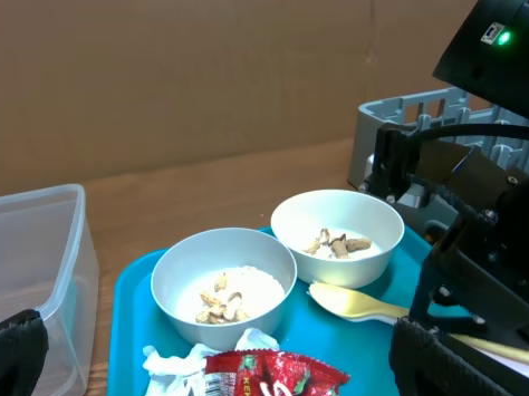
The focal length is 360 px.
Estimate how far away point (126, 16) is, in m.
0.51
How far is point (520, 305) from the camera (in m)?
0.17
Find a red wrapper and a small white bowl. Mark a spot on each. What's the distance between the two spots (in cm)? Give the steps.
Red wrapper: pixel (255, 375), depth ≈ 19.3 cm
Small white bowl: pixel (344, 211), depth ≈ 39.8 cm
Gap across the image ≈ 14.4 cm
Depth gap = 39.8 - 19.3 = 20.5 cm
Distance = sqrt(gap across the image^2 + depth gap^2) = sqrt(14.4^2 + 20.5^2) = 25.1 cm
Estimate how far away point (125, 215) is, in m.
0.49
